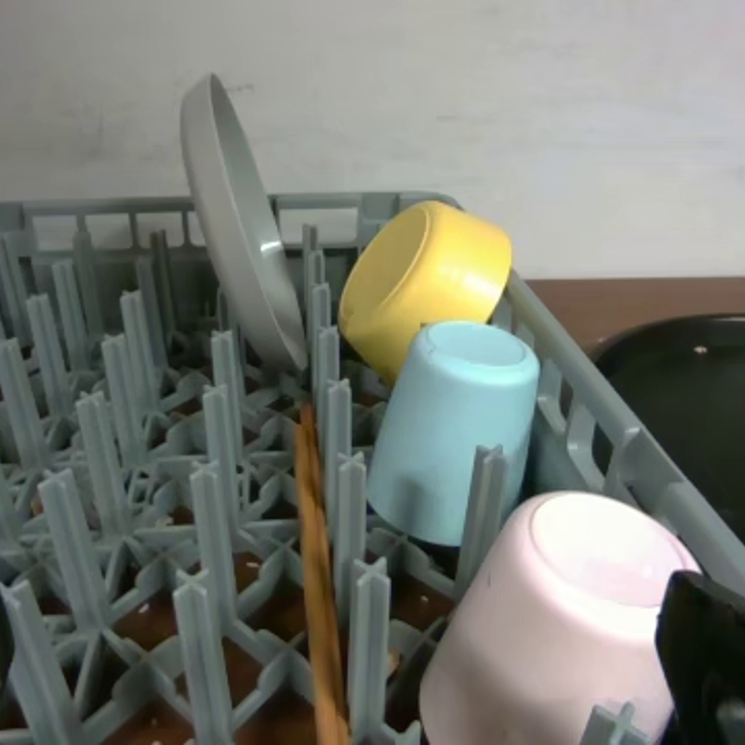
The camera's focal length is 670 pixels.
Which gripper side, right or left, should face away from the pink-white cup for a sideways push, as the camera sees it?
Left.
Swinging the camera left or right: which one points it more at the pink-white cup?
Right.
